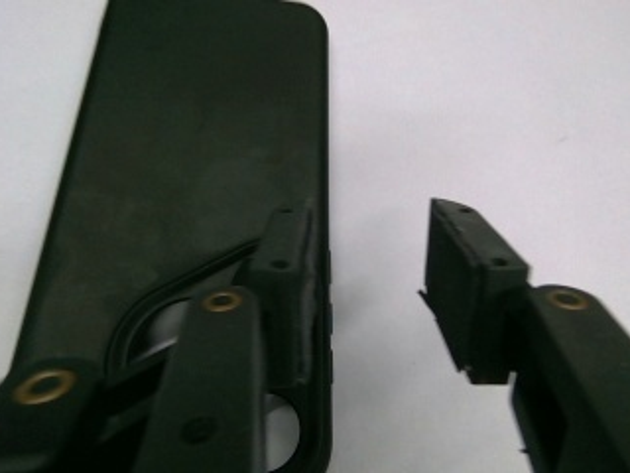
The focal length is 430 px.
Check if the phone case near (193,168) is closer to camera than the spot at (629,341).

no

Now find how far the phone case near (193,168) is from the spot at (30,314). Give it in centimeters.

Approximately 5.7 cm.

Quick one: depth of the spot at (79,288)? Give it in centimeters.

Somewhere near 11.5 cm.

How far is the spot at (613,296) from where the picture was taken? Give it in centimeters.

14.6 cm or so.

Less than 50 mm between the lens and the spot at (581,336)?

no

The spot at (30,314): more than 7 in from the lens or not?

no

